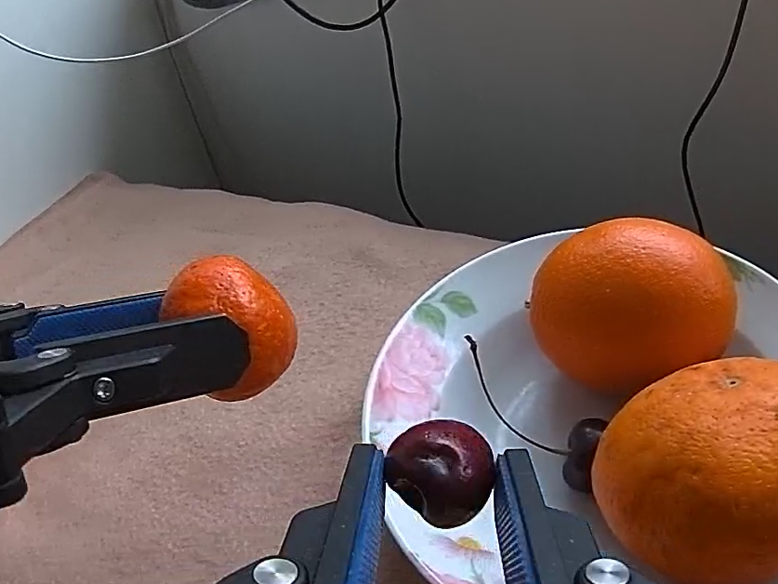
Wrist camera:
Input: Which object has less sideways clearance from the picture's left border, the stemmed cherry at (580, 451) or the dark cherry at (441, 472)?
Output: the dark cherry
Input: If a caption for this image read 'the dark cherry at (441, 472) is on the left, the stemmed cherry at (580, 451) is on the right', would the caption contain an error?
Output: no
Input: A robot must accept the correct claim about distance to the camera. Which does it accept: the dark cherry at (441, 472) is nearer or the stemmed cherry at (580, 451) is nearer?
Output: the dark cherry is nearer
